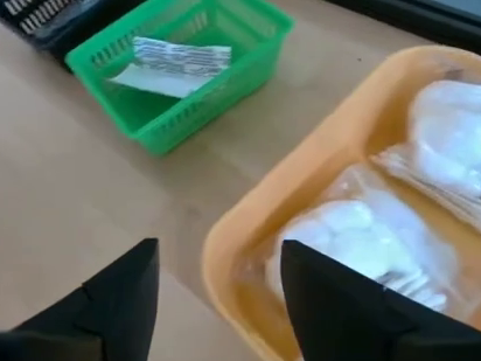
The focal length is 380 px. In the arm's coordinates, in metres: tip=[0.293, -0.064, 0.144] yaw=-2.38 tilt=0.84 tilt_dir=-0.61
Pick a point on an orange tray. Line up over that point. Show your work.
Orange tray: pixel (243, 236)
Spot straight below the gripper: (257, 326)
Offset right in the picture ≈ -0.002 m
Offset up in the picture ≈ 0.045 m
Picture right, in the arm's axes = (cos(yaw), sin(yaw)) = (cos(-2.38), sin(-2.38)) = (-0.724, -0.690)
Picture up, in the arm's axes = (-sin(yaw), cos(yaw)) = (0.690, -0.724)
Move = offset right × picture right + offset up × picture up = -0.002 × (-0.724, -0.690) + 0.045 × (0.690, -0.724) = (0.032, -0.031) m
Goal = tip + move = (0.293, -0.064) + (0.032, -0.031) = (0.325, -0.095) m
Length of the move = √(0.032² + (-0.031)²) = 0.045 m
Lined up before the move (within 0.02 m)? 0.045 ≥ 0.02, so no
